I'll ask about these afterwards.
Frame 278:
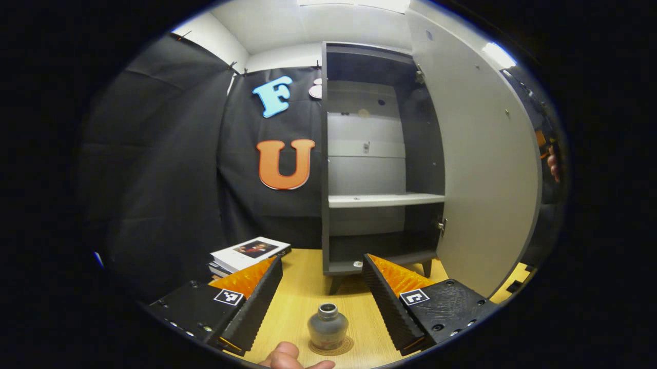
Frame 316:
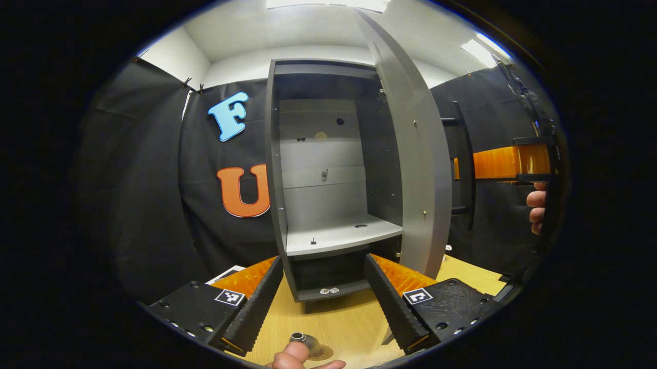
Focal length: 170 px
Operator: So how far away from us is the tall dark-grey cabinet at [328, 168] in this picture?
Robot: about 663 mm
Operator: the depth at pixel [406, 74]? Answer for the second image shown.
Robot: about 304 mm
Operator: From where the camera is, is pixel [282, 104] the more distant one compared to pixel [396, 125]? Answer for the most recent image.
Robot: yes
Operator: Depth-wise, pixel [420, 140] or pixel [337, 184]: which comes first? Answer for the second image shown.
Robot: pixel [420, 140]
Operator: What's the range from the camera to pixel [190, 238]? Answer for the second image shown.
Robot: about 639 mm
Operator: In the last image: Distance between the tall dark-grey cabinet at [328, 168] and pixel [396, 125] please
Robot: about 339 mm
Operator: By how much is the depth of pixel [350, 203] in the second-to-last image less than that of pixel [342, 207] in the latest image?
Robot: 305 mm
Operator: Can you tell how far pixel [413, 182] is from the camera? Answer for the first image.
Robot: about 582 mm
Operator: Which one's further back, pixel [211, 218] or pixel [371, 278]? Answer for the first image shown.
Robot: pixel [211, 218]
